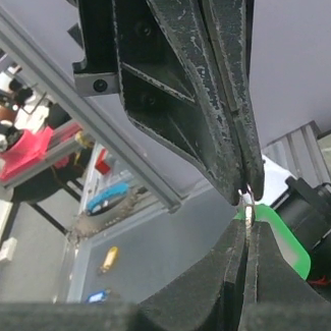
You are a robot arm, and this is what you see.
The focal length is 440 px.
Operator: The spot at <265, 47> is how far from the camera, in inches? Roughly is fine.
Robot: about 27 inches
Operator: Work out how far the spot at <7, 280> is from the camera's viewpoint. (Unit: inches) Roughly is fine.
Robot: about 109 inches
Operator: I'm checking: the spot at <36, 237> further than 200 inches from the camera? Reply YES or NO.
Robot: NO
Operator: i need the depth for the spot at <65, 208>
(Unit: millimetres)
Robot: about 2370 millimetres
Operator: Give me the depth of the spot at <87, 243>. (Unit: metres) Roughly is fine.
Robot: about 0.97 metres
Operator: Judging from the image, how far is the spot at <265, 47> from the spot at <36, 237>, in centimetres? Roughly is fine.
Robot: about 249 centimetres
